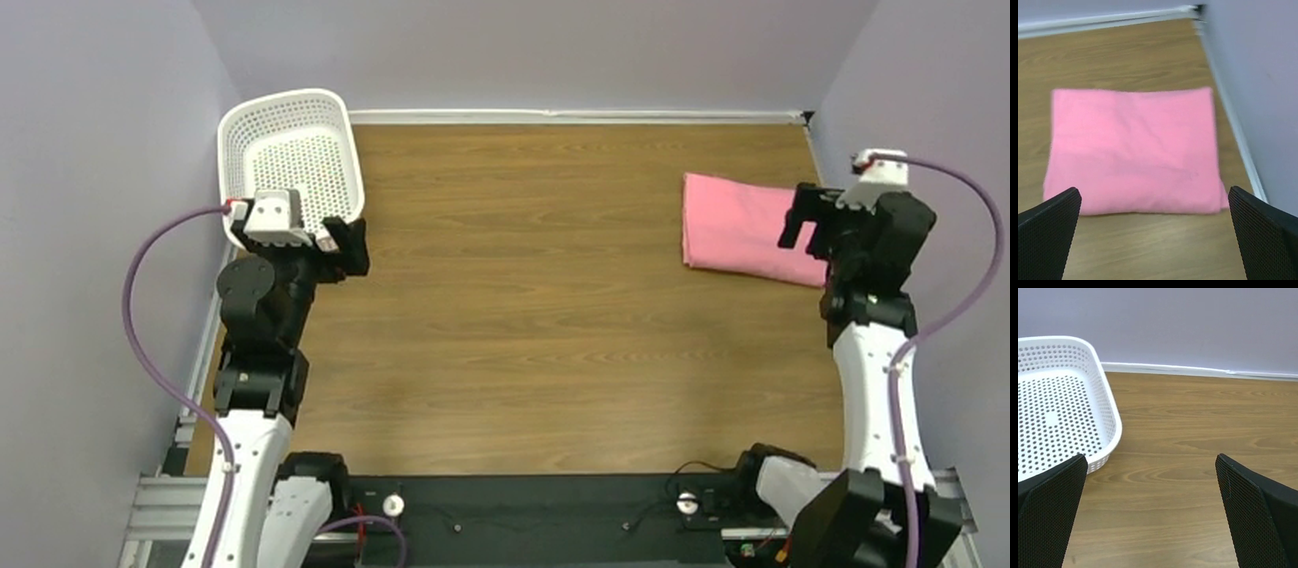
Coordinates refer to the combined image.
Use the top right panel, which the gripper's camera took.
Along where the gripper points, the separation between its tips and the t-shirt at <1135, 151> is 18 centimetres.
The t-shirt at <1135, 151> is positioned to the gripper's left.
